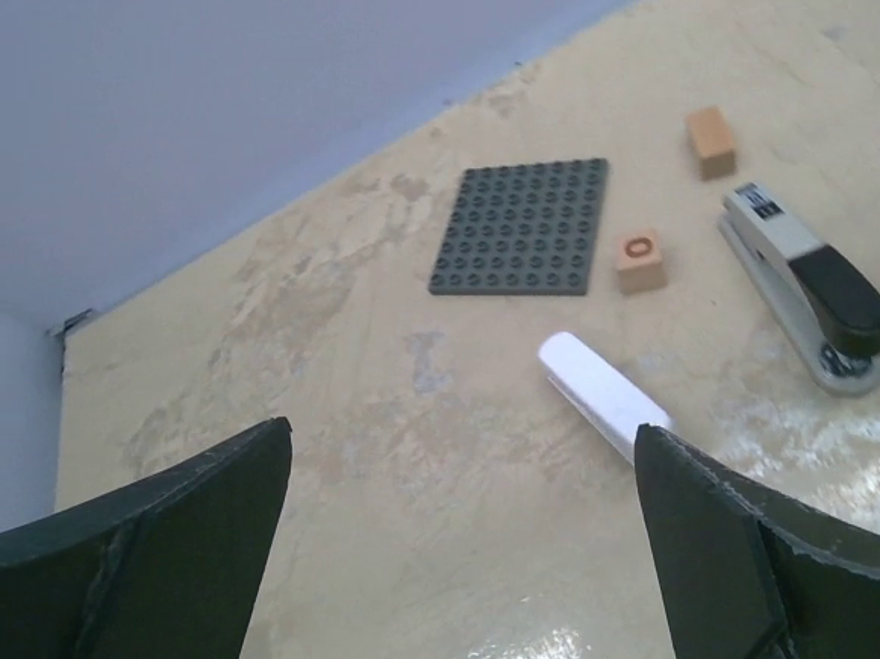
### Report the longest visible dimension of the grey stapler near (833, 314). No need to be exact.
Maybe 0.15 meters.

